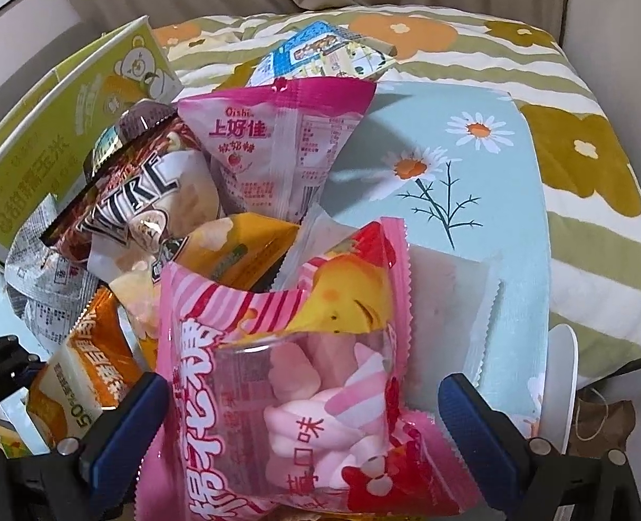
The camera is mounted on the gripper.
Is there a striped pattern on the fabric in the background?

Yes, the fabric has green and white stripes.

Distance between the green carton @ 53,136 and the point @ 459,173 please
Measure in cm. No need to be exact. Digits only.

33

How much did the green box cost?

Can't tell from the photo.

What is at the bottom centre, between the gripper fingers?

A pink bag of marshmallow-like sweets.

